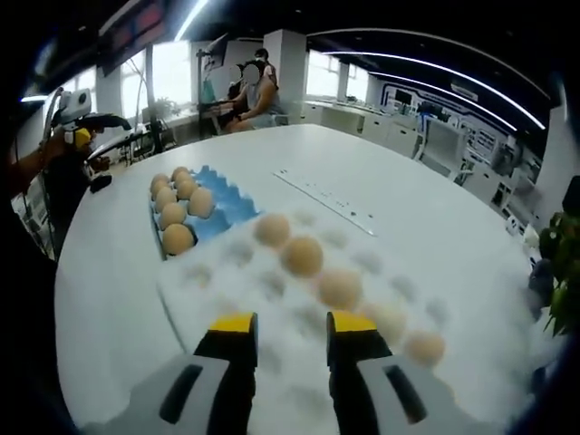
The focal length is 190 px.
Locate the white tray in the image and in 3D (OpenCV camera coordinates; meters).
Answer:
[230, 272], at (-0.064, 0.050, 0.184)

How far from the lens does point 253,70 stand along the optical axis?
5.389 feet

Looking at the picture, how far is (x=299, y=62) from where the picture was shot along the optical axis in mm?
3272

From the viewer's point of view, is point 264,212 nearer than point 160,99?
Yes

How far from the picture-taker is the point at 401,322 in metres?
0.135

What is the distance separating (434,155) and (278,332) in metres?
1.951

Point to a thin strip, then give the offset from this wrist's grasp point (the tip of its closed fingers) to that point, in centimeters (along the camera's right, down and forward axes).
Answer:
(326,201), offset (5.2, -9.6, 22.4)

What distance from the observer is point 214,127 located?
1913 millimetres

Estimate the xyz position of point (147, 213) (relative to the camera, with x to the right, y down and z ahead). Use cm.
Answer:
(-28.4, -1.9, 29.4)

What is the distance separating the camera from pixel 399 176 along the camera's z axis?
0.498 meters

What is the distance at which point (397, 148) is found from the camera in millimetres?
2048

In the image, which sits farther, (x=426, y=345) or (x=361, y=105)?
(x=361, y=105)

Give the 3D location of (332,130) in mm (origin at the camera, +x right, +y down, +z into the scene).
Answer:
(213, -498, 929)

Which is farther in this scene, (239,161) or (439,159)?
(439,159)

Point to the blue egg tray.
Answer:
[232, 205]

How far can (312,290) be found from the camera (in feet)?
0.561

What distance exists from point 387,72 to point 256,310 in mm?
7849

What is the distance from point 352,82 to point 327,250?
7.232 m

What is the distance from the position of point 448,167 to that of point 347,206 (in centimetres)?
164.5

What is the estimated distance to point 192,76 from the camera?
111.45 inches
